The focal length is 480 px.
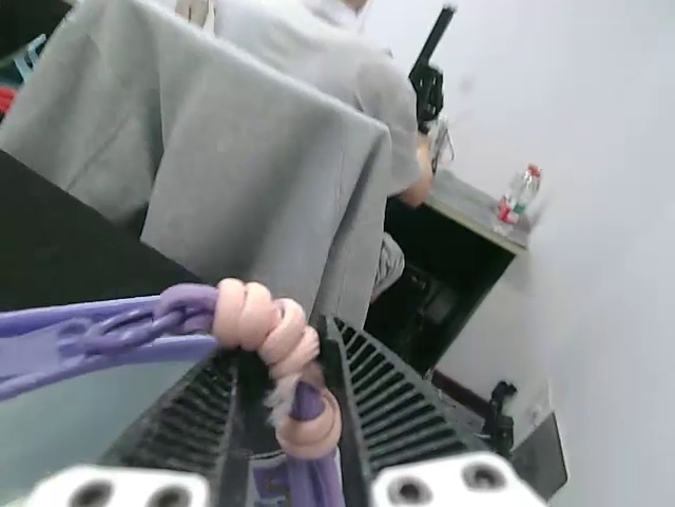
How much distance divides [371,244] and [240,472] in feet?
1.974

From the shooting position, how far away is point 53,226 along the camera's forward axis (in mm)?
528

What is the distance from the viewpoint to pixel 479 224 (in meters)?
1.470

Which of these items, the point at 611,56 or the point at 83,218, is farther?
the point at 611,56

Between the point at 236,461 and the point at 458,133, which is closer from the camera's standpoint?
the point at 236,461

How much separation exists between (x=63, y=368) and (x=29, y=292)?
0.354 meters

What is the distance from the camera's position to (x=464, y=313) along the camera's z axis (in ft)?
5.804

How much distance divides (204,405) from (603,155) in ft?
5.348

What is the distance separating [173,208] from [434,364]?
141.7 centimetres

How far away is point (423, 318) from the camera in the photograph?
190.5 cm

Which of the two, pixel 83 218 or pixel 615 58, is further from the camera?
pixel 615 58

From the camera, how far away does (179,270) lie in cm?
54.7

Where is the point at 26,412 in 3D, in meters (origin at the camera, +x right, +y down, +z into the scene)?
(-0.208, 0.112, 0.327)

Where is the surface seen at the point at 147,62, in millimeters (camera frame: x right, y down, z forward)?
(-239, -241, 624)

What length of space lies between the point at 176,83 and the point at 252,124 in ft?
0.365

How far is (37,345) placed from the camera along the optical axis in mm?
139

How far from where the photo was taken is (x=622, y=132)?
1419mm

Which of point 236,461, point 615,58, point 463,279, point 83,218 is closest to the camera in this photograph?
point 236,461

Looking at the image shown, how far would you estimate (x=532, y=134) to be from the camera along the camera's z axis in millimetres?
1500

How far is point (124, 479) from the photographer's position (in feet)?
0.239

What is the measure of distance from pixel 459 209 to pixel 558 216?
0.329m

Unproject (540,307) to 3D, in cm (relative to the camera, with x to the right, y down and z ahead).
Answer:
(68.0, 19.3, 155.8)

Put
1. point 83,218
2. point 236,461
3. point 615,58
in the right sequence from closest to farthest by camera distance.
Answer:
point 236,461 < point 83,218 < point 615,58
